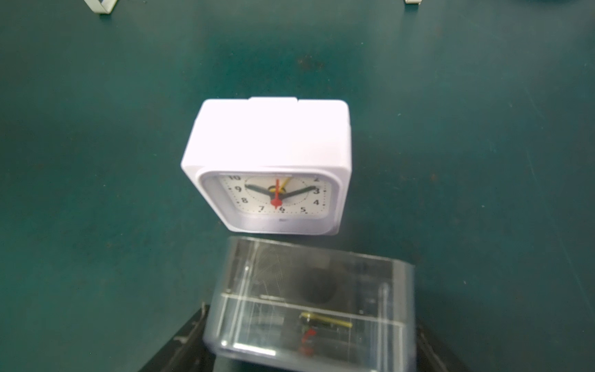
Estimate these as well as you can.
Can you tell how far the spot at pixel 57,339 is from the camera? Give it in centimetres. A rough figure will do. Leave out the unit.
11
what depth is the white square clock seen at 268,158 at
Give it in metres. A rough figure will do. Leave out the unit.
0.08
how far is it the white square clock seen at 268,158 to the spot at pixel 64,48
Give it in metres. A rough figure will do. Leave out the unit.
0.26
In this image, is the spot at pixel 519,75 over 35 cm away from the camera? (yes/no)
no
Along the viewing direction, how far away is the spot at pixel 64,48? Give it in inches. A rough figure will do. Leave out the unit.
8
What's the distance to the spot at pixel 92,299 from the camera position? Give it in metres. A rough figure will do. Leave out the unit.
0.12
